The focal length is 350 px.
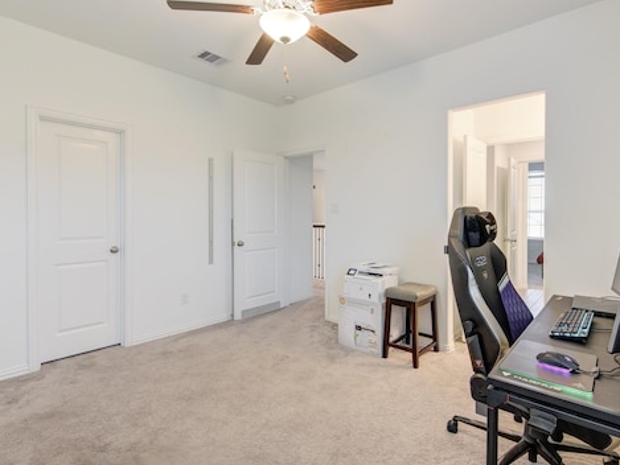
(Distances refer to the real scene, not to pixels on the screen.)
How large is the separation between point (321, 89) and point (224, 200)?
5.74ft

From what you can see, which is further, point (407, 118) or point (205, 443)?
point (407, 118)

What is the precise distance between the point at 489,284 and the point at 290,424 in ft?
4.70

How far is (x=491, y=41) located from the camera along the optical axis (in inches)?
111

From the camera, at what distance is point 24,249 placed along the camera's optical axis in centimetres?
296

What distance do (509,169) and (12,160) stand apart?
5788 millimetres

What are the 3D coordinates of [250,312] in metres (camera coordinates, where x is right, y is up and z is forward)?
(-0.71, -0.97, 4.42)

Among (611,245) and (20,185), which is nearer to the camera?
(611,245)

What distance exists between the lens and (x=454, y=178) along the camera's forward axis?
3324mm

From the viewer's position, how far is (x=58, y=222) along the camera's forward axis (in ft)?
10.5

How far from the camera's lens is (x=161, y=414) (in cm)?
237

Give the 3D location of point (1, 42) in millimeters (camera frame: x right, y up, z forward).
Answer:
(-2354, 1463, 2770)

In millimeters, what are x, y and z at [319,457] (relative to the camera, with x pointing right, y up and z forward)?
(55, -1176, 1911)

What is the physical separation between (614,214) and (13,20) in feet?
15.4

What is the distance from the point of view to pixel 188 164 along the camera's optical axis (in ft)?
12.9

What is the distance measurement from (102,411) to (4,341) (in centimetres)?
116

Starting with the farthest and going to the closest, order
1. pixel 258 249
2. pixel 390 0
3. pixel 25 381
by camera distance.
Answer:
1. pixel 258 249
2. pixel 25 381
3. pixel 390 0

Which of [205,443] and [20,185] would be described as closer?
[205,443]

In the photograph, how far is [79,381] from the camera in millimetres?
2835

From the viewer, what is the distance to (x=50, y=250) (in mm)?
3147

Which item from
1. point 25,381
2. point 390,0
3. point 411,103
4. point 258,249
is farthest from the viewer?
point 258,249

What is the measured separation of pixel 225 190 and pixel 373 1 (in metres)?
2.86

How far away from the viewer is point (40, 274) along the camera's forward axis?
10.1 feet
